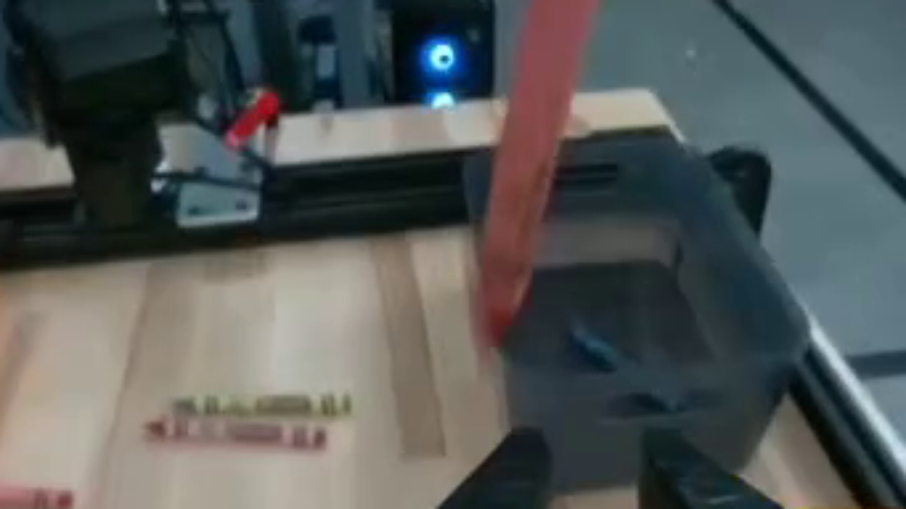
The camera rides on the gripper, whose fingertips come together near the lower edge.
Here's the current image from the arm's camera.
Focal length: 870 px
Ignoring sideways offset, the grey bin @ x=729, y=295 is ahead of the fingertips along the gripper's axis by 35.9 cm.
In the left-right direction, the grey bin @ x=729, y=295 is displaced from the claw by 10.1 cm right.
